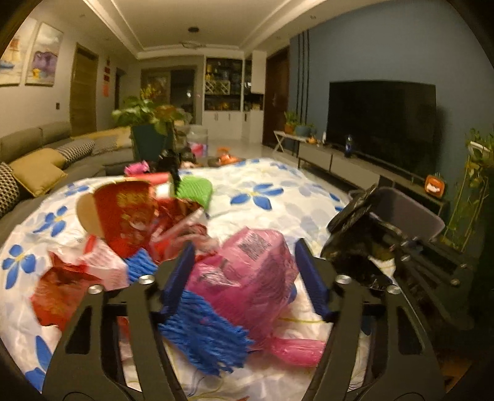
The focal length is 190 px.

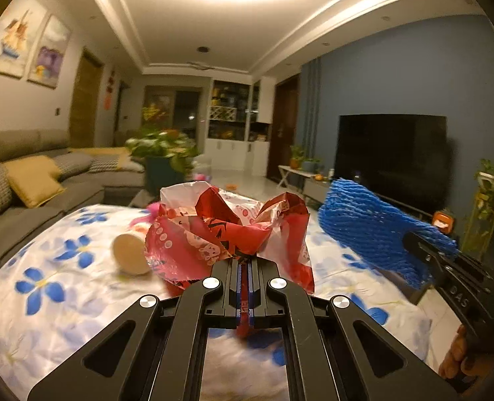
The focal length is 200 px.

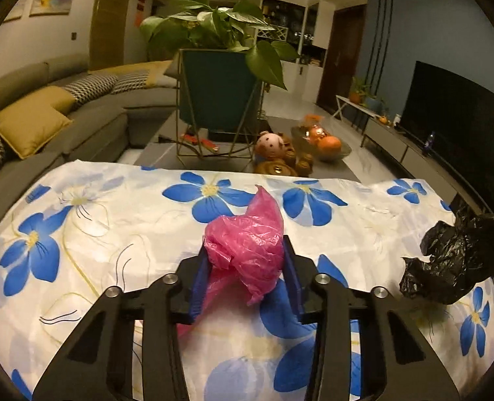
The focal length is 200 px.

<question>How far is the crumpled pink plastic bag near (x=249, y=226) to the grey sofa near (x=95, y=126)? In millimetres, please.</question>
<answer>Approx. 1106 millimetres.</answer>
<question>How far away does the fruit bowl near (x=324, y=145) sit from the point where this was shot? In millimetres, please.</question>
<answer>Approx. 603 millimetres.</answer>
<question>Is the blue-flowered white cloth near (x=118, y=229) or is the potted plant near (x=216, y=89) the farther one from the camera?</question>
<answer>The potted plant.</answer>
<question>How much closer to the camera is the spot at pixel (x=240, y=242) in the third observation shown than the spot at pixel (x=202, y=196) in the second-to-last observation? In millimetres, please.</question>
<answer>41 millimetres.</answer>
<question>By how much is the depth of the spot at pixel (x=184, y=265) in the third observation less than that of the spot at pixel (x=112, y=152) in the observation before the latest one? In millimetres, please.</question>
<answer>1892 millimetres.</answer>
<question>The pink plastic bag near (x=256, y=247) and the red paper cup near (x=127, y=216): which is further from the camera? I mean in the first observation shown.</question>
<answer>The red paper cup.</answer>
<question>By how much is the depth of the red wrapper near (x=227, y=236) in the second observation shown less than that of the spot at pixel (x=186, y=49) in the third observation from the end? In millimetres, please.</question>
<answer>3435 millimetres.</answer>
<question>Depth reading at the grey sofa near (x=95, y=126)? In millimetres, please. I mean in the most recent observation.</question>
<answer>Approx. 767 millimetres.</answer>
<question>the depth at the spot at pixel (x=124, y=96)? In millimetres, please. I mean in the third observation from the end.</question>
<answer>Approx. 3721 millimetres.</answer>
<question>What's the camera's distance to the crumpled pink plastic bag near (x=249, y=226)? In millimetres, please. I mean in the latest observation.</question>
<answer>Approx. 107 millimetres.</answer>
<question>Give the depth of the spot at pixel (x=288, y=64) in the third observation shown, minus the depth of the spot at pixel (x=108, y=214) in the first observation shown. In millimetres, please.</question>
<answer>3591 millimetres.</answer>
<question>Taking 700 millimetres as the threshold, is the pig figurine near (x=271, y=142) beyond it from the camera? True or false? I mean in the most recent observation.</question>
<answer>False.</answer>
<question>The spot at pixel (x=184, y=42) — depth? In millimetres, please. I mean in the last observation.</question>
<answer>Approx. 226 millimetres.</answer>
